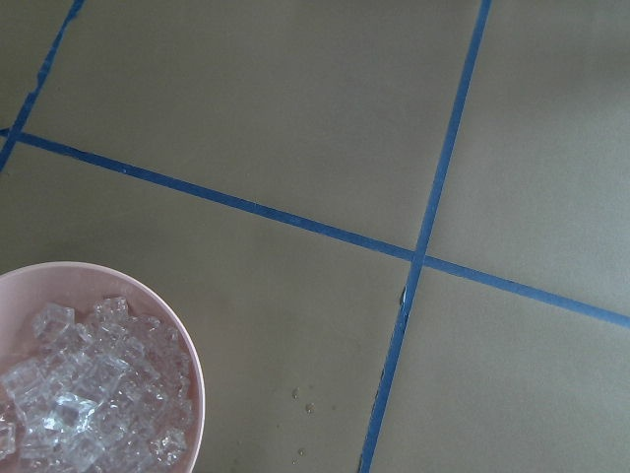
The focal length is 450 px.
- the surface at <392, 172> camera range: 44 cm
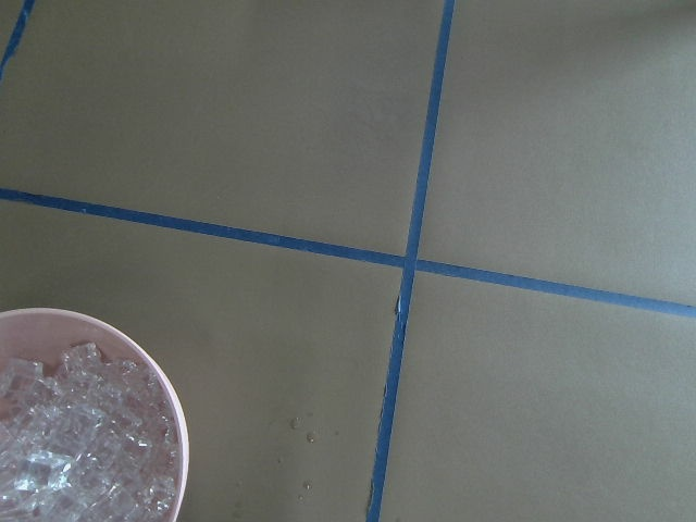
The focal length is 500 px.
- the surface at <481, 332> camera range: 43 cm
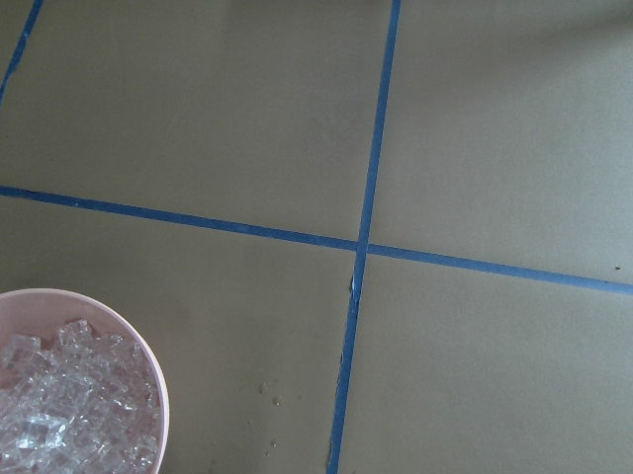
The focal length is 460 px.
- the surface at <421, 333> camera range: 44 cm
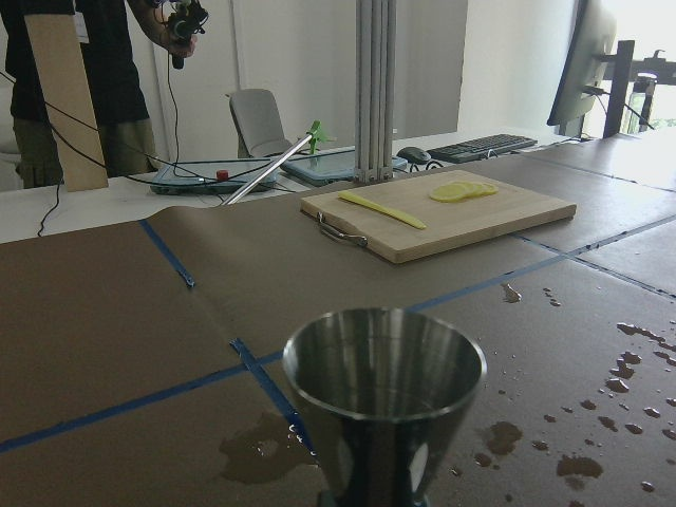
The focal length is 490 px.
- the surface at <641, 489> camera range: 28 cm
